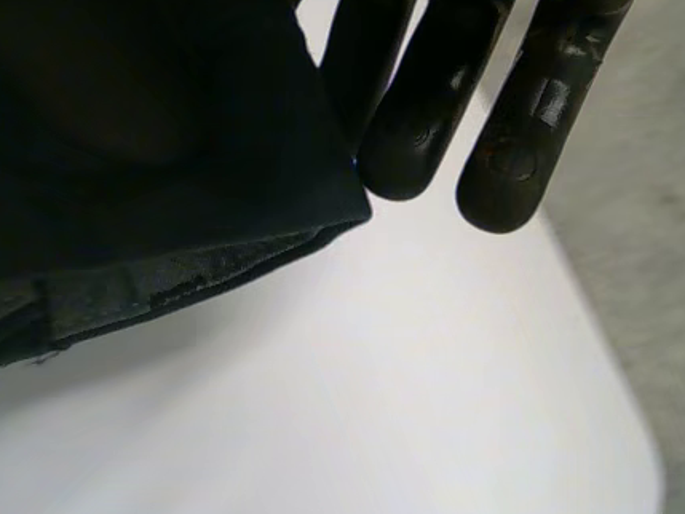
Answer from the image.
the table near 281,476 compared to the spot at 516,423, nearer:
table near 281,476
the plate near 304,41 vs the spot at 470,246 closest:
not in view
